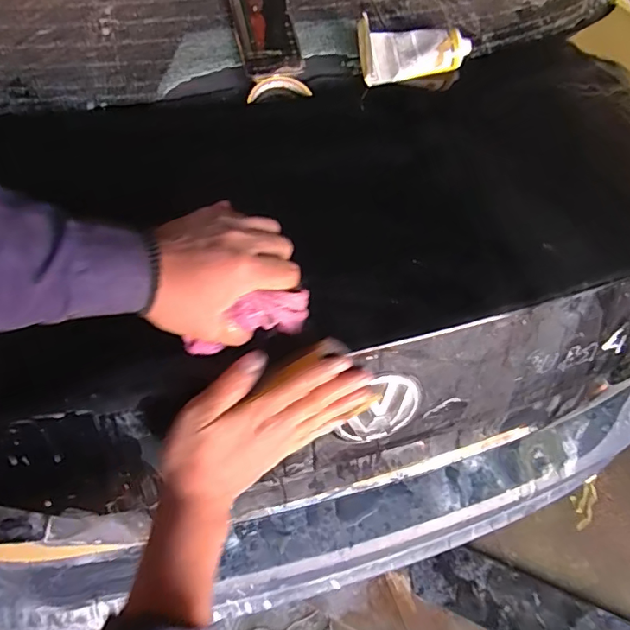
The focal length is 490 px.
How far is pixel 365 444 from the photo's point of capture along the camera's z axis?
55.6cm

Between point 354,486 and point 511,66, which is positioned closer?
point 511,66

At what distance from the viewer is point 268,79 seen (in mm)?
598

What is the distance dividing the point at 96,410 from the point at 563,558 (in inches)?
54.85

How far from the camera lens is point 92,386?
44.0cm

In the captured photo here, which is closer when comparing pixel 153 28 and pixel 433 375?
pixel 433 375

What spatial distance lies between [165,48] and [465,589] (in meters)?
1.366

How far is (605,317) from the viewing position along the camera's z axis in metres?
0.555

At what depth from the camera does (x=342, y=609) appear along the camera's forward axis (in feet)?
4.142

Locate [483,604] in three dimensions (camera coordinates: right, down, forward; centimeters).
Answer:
(42.5, 72.8, 128.1)

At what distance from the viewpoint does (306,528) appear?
0.754 metres

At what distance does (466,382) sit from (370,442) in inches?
4.90

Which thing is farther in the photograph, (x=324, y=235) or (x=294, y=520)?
(x=294, y=520)

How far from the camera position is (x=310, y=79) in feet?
2.018

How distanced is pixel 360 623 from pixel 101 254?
122.5 centimetres

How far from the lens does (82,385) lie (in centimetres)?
44.2

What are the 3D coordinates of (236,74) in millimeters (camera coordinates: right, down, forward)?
(-100, -306, 608)

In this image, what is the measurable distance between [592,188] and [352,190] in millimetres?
288

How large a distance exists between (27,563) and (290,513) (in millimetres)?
366

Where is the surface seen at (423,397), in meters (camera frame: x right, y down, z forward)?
(0.116, 0.088, 0.531)

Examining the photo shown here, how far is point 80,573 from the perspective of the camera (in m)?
0.703

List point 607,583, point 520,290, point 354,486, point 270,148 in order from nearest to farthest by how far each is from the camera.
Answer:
point 520,290 → point 270,148 → point 354,486 → point 607,583

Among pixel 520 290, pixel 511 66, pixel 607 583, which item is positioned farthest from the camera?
pixel 607 583
